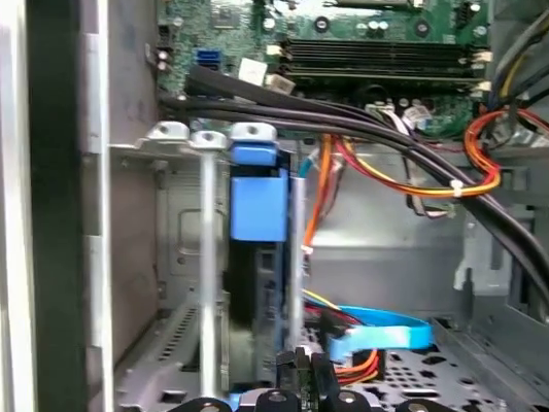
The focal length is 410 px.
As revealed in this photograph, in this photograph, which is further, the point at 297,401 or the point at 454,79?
the point at 454,79

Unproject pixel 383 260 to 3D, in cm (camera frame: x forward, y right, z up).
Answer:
(33.0, 8.9, -4.4)

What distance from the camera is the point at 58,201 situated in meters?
0.150

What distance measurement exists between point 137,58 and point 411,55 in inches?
7.56

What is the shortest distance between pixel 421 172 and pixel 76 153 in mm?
198

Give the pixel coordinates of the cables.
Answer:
(435, 192)

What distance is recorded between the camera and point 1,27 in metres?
0.315

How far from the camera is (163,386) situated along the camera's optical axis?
0.631 ft

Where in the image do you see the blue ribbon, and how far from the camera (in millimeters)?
[378, 332], 148 millimeters

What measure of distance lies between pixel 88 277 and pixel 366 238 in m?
0.225

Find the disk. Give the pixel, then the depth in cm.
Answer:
(258, 208), 16.8 cm

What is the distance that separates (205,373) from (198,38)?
232 mm

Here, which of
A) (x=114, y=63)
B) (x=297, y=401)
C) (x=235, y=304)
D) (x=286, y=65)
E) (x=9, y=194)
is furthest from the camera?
(x=9, y=194)

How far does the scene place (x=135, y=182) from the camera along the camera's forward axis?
0.268 m

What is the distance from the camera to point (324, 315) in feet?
0.495

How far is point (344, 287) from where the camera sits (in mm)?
331

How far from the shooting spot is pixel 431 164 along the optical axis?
0.241m

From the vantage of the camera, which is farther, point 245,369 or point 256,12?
point 256,12

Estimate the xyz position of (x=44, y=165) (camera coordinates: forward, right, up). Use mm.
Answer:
(149, -84, 15)

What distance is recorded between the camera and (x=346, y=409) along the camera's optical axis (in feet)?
0.339
